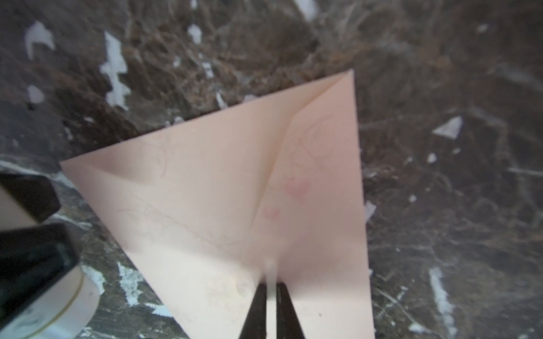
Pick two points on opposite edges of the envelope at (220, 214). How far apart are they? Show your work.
True size: about 11.4 cm
Opposite edges: (104, 224), (363, 204)
Apparent size = sqrt((363 - 104)^2 + (224 - 204)^2) = 260 px
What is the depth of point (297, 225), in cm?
7.6
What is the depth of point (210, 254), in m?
0.088
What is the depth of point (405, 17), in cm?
4.7
